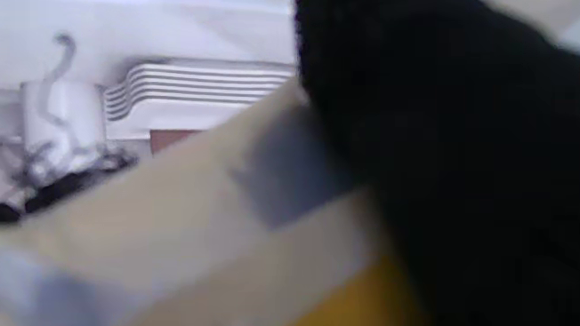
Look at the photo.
what's the real distance point (246, 100) to point (146, 102)
9.2 cm
Find the distance between point (213, 6) and the camera.
46.0 cm
Point (246, 100) is how far from the camera?
45.0 cm
how far between point (213, 6) and point (71, 126)
17.5 cm
Determine whether point (71, 126) is located at a distance greater than 50 cm from the camera. Return a boolean.
False
Guess how far point (52, 53) is from the lens.
40.2 cm
Distance of point (102, 83) from the lens?
41.8 cm
